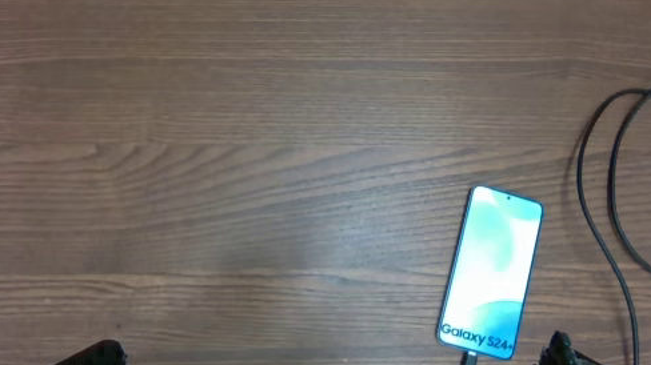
[INFO] max dimension of the phone at column 500, row 232: 6.2 inches
[INFO] the phone at column 500, row 232 breadth: 2.9 inches
